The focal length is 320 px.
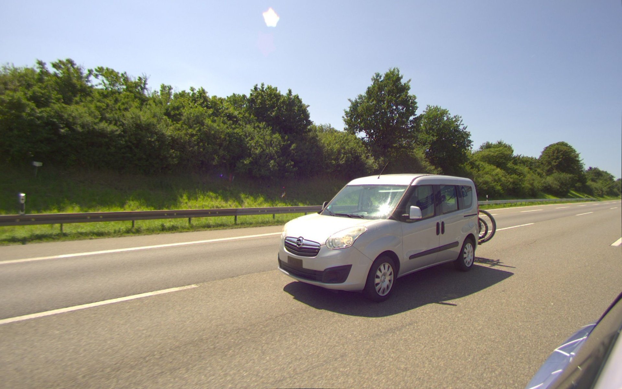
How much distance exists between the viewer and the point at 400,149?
34.2 meters

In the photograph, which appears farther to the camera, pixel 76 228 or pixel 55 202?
pixel 55 202

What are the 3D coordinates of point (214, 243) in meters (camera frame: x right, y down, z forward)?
(-2.53, 1.41, 8.87)

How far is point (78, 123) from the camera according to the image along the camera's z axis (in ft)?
47.9

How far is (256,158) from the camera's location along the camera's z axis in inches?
866

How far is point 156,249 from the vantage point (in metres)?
8.09

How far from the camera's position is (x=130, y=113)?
658 inches

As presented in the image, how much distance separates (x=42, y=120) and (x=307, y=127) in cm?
1698

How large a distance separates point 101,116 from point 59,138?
2085 mm

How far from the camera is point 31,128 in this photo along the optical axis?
1356cm

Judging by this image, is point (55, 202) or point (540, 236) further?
point (55, 202)

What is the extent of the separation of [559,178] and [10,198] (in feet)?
293

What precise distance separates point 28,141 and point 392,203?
50.7ft

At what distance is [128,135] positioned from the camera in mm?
16326

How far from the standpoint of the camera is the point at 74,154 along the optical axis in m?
14.9

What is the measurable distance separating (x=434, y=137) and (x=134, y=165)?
110ft

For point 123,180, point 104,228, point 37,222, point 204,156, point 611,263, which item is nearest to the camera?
point 611,263

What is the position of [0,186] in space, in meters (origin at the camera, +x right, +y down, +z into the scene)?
(-12.09, -0.16, 12.70)

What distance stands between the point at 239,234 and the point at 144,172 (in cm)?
913

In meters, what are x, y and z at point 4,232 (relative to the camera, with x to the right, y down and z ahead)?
(-9.70, 1.27, 10.30)

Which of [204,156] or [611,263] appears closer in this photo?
[611,263]

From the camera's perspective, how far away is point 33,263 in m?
6.41

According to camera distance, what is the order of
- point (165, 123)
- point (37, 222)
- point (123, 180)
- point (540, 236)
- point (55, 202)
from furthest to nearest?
point (165, 123)
point (123, 180)
point (55, 202)
point (540, 236)
point (37, 222)
